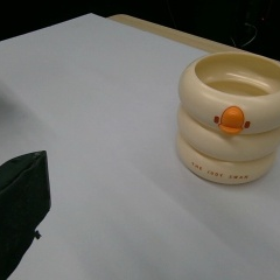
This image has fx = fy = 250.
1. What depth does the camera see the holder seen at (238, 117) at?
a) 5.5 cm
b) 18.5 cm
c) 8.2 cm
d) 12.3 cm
b)
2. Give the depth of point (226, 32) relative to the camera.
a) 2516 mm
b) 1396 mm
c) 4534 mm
b)
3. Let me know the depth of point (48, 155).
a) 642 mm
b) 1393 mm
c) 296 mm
c)
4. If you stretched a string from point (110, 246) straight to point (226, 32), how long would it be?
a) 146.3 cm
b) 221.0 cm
a)
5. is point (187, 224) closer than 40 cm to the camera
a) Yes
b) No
a)
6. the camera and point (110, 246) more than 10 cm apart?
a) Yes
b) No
a)
